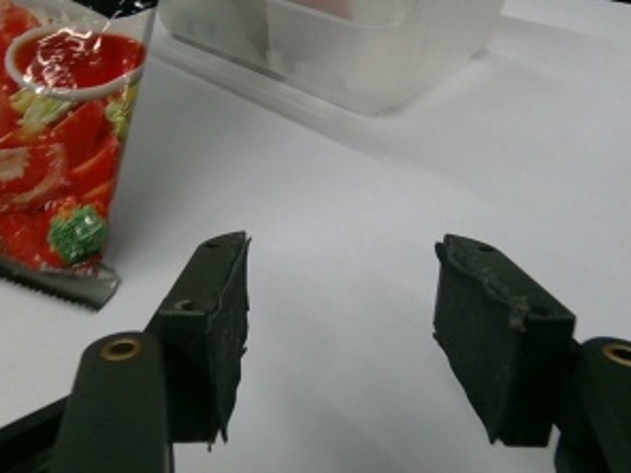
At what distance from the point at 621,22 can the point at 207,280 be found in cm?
37.9

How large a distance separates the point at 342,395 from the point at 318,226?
75 mm

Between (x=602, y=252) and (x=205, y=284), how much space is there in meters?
0.165

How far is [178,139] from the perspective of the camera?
0.820 feet

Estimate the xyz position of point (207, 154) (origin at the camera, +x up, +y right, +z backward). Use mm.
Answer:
(43, -56, -239)

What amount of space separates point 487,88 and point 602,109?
0.061 m

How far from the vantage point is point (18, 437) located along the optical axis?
60mm

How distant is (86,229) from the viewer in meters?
0.164

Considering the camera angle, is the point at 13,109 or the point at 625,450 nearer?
the point at 625,450

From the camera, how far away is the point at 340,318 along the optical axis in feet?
0.541

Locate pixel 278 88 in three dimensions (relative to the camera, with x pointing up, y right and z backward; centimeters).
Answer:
(9.1, -2.3, -28.3)

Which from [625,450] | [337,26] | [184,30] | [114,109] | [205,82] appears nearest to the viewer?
[625,450]

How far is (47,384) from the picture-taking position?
15.1 centimetres

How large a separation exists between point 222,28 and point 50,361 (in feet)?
0.737

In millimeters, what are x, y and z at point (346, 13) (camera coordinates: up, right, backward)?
(114, 16, -236)

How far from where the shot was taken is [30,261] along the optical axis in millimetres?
168

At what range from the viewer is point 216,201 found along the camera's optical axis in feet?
0.697

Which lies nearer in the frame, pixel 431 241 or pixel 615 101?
pixel 431 241

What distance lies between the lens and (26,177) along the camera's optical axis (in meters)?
0.165

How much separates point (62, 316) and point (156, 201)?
68mm

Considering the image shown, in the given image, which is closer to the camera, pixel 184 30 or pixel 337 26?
pixel 337 26

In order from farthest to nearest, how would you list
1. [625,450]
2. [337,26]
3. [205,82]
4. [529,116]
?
[205,82] → [529,116] → [337,26] → [625,450]

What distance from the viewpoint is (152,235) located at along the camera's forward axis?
0.199 metres
